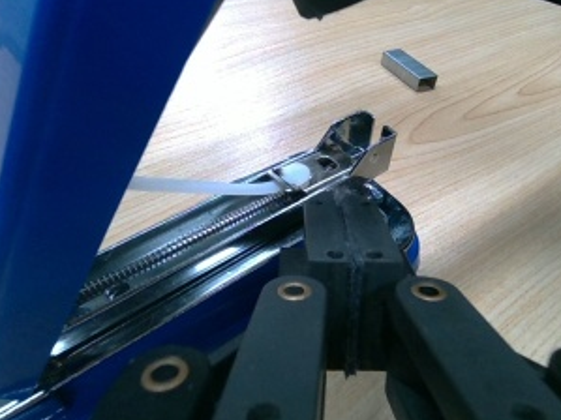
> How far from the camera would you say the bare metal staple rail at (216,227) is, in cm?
9.1 cm.
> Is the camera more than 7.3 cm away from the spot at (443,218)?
Yes.
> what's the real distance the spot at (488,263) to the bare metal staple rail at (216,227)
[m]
0.095 m.
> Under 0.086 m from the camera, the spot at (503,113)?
No.
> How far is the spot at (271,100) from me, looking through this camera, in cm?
20.5 cm.
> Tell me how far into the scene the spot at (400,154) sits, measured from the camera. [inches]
6.9 in.
